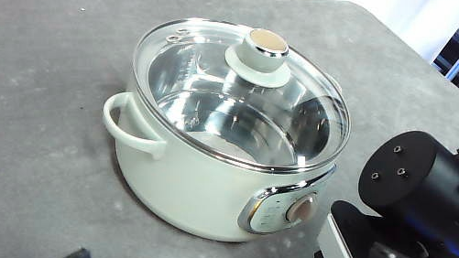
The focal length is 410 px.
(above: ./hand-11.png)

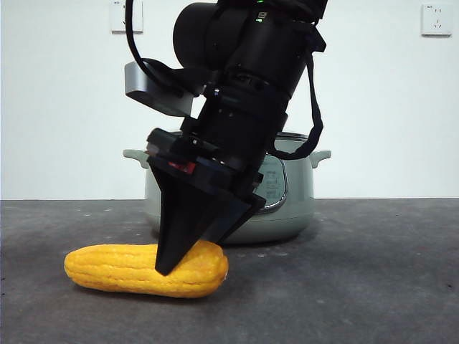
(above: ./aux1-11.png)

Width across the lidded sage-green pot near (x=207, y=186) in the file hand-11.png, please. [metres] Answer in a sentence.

I'd estimate 0.213 m.

